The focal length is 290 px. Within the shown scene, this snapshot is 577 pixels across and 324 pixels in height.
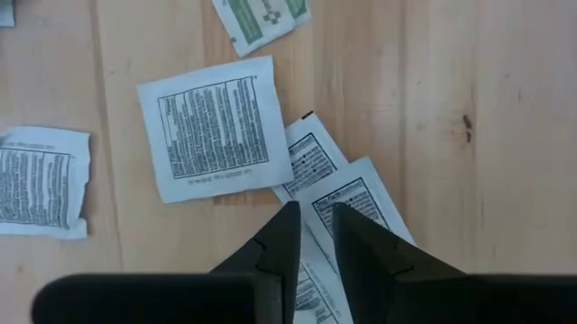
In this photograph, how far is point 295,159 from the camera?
0.113 m

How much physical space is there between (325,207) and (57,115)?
117 millimetres

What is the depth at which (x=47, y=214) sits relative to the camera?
0.125 meters

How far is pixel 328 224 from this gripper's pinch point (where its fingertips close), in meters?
0.008

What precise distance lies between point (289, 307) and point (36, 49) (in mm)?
140

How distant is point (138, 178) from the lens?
0.397 feet

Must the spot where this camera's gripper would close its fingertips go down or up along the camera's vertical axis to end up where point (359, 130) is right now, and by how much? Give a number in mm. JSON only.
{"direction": "up", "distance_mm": 31}

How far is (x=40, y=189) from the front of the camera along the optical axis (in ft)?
0.408

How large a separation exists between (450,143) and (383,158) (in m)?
0.025

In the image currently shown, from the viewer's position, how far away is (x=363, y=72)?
0.361 feet

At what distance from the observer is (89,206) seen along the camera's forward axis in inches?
4.88

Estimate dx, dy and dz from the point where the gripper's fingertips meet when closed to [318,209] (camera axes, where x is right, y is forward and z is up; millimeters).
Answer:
(1, 4, 1)

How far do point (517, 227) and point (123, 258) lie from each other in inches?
6.27

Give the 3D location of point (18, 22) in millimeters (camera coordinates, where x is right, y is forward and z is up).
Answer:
(-109, 118, 57)

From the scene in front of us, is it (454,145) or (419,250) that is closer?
(419,250)

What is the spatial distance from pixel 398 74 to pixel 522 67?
0.044m

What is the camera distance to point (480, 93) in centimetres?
10.7

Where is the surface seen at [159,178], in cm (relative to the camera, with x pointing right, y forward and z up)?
(-5.3, 12.0, -0.6)

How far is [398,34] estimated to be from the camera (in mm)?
108

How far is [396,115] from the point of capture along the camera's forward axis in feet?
0.363

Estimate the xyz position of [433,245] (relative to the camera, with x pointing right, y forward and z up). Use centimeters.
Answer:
(5.6, 11.4, -3.2)

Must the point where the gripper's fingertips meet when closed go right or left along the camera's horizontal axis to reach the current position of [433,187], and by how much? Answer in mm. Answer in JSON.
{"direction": "right", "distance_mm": 45}

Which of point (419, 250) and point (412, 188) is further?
point (412, 188)

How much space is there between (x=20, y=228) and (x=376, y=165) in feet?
0.504
